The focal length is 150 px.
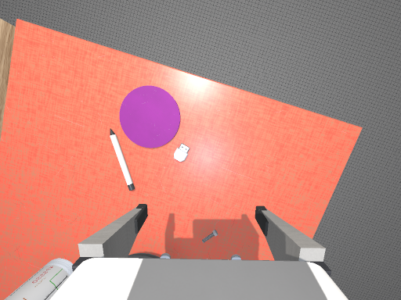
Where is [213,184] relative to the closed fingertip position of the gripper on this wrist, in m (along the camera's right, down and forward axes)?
(0.021, 0.004, 0.121)

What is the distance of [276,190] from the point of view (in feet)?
0.845

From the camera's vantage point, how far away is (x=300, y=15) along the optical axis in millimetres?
1002

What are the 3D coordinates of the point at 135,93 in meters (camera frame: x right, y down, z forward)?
(-0.102, -0.090, 0.241)

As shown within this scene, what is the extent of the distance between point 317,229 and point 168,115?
59.37 inches

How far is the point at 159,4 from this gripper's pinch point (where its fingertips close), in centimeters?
138.8

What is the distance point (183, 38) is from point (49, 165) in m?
1.123

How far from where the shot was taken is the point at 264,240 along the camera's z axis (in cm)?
27.0

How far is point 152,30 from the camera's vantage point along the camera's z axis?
104.3cm

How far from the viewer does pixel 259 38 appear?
1.028 m

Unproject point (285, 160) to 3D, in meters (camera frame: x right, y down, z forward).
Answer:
(0.141, 0.017, 0.251)

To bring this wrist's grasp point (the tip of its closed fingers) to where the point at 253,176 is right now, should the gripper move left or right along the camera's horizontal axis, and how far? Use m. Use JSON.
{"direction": "right", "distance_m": 0.088}

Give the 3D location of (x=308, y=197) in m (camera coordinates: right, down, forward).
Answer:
(0.182, 0.080, 0.257)

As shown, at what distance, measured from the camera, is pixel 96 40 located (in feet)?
3.488

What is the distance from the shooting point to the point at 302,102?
107.0 centimetres

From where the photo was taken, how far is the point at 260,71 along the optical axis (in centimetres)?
105.4

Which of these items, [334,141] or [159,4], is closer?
[334,141]

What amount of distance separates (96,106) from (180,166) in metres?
0.170

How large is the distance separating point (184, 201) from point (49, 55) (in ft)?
1.053

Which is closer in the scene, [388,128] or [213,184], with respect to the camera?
[213,184]

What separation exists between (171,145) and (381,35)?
163.1cm

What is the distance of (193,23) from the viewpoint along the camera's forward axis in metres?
1.029

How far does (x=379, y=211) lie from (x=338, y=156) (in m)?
1.516
